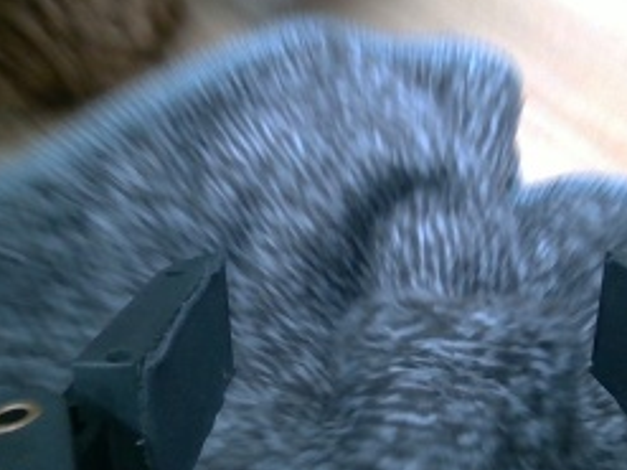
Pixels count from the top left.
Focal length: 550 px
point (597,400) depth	12.3 centimetres.
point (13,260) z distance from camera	15.0 centimetres.
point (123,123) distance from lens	16.9 centimetres.
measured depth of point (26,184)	16.0 centimetres.
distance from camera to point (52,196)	15.9 centimetres.
